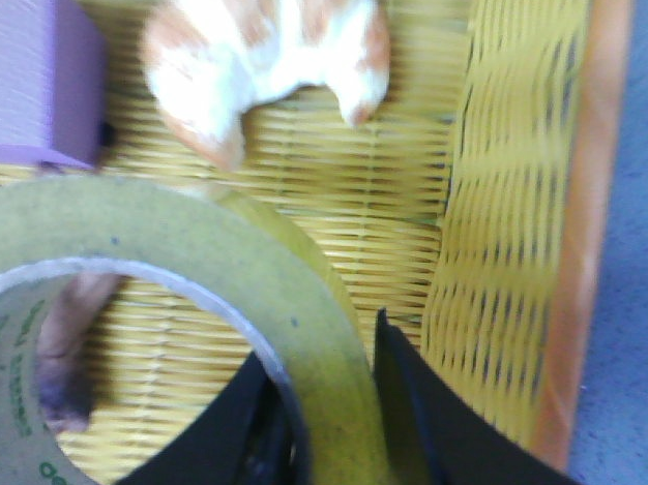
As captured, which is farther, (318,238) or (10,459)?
(318,238)

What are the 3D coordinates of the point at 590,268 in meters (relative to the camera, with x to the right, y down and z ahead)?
(0.088, 0.008, 0.169)

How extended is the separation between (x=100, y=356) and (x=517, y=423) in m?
0.174

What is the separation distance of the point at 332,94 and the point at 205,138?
0.065 metres

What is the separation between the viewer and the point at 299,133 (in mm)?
236

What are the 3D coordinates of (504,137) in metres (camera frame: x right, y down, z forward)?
(0.073, -0.042, 0.205)

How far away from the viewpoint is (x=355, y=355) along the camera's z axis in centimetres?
9.5

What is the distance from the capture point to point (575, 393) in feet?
0.562

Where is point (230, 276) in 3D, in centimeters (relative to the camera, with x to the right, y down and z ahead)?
(-1.7, 0.6, 9.3)

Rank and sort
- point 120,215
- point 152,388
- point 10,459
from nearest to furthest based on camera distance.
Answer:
point 120,215, point 10,459, point 152,388

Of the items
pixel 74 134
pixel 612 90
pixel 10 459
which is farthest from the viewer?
pixel 74 134

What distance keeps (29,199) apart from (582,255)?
0.159 m

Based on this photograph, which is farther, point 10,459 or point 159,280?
point 10,459

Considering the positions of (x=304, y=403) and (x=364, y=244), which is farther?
(x=364, y=244)

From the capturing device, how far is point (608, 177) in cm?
17.1

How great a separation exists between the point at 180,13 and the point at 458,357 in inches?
6.85

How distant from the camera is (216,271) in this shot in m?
0.093

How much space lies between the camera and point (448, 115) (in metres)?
0.236

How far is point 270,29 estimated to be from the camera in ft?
0.634

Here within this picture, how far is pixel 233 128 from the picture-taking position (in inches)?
8.39

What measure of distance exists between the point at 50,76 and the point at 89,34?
4.3cm

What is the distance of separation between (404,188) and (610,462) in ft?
0.506

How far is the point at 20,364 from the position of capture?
0.418 ft
